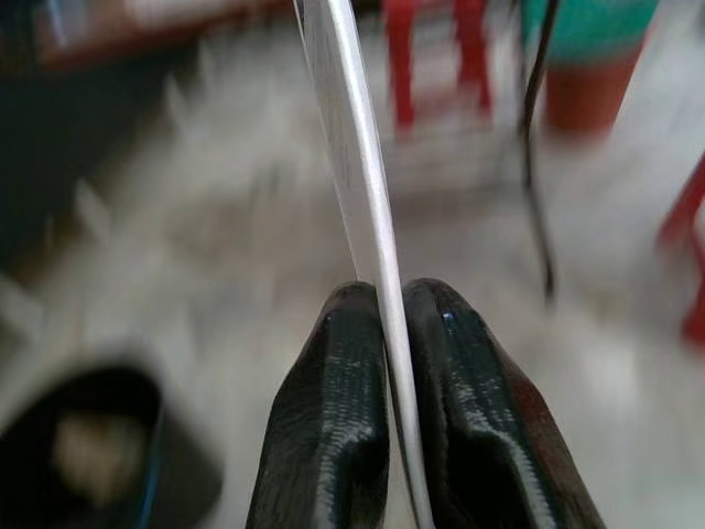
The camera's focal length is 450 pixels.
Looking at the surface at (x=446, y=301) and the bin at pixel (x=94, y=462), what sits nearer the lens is the surface at (x=446, y=301).
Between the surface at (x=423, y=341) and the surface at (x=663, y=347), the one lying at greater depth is the surface at (x=663, y=347).
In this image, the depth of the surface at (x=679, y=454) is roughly 30.1 inches.
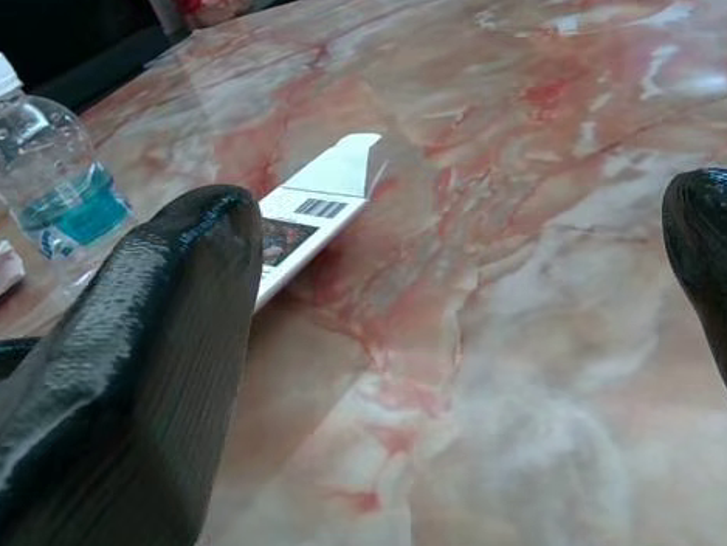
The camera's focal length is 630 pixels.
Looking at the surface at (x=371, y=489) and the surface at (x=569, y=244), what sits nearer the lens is the surface at (x=371, y=489).
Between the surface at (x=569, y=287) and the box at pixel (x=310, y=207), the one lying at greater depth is the box at pixel (x=310, y=207).
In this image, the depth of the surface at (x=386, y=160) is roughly 15.2 inches.
